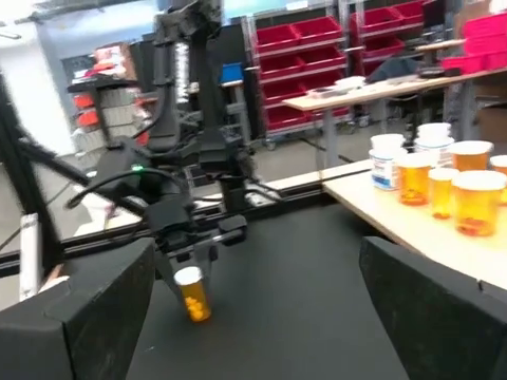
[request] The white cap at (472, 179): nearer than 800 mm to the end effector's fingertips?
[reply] Yes.
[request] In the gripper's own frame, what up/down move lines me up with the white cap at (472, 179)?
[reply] Down 66 mm.
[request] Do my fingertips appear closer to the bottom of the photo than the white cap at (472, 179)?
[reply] Yes.
